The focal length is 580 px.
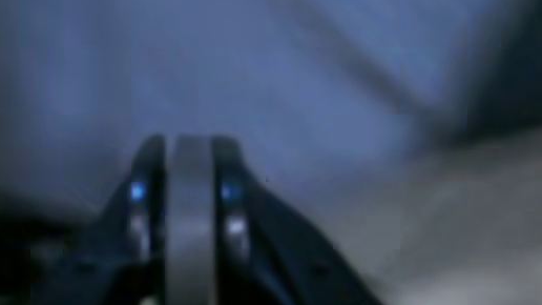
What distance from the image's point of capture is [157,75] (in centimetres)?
18.8

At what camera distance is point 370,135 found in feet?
0.675

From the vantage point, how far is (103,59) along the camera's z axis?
0.184 metres

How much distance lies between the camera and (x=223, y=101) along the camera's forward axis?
0.193 m

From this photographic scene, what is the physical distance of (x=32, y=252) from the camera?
17.9 centimetres

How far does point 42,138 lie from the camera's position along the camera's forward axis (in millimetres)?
179

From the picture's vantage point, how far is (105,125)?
7.25 inches

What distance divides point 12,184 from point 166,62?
2.50 inches

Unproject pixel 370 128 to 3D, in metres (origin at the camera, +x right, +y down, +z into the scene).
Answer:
(0.033, -0.007, 0.206)

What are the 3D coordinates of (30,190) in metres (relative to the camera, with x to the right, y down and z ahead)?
(-0.078, 0.012, 0.178)

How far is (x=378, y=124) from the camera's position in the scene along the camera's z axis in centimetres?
20.7

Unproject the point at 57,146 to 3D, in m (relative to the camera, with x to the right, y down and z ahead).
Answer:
(-0.069, -0.002, 0.180)

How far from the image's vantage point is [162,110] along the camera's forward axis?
18.9 cm
